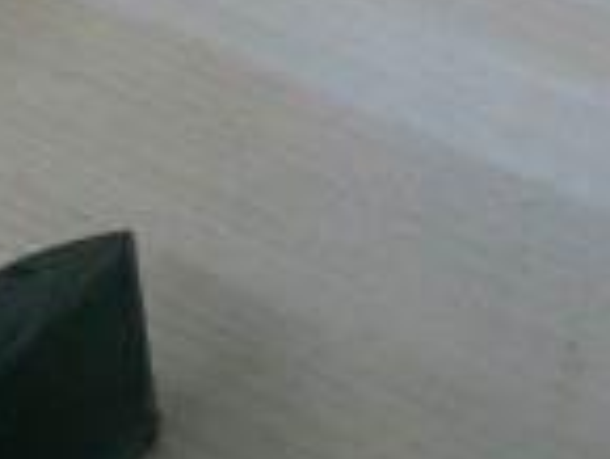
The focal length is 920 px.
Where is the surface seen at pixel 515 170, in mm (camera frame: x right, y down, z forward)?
(26, -7, 110)

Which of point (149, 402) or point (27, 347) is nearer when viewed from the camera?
point (27, 347)

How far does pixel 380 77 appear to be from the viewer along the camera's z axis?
0.12 m

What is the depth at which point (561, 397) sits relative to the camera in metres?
0.10

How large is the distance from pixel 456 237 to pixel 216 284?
0.03 m

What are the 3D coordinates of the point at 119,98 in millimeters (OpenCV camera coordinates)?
(-23, -17, 126)

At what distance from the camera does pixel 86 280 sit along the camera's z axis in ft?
0.26

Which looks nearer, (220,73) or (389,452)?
(389,452)

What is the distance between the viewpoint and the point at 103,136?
0.406 ft

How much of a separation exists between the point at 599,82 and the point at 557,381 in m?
0.04

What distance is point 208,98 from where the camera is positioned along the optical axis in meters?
0.12

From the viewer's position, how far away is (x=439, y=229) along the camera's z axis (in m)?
0.11

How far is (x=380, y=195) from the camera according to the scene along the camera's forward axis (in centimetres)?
11.2

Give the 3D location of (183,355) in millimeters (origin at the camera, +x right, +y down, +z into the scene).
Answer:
(-13, 14, 109)

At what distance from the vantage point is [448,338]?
0.10m

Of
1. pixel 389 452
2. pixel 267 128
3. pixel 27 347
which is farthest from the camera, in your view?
pixel 267 128

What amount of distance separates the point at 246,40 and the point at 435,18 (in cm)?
2.5

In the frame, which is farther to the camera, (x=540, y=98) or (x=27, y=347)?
(x=540, y=98)

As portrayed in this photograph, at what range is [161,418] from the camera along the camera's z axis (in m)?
0.11

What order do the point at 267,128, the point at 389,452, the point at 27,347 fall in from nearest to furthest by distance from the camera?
the point at 27,347 < the point at 389,452 < the point at 267,128

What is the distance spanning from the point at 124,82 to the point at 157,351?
3.8 centimetres

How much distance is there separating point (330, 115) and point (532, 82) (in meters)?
0.03
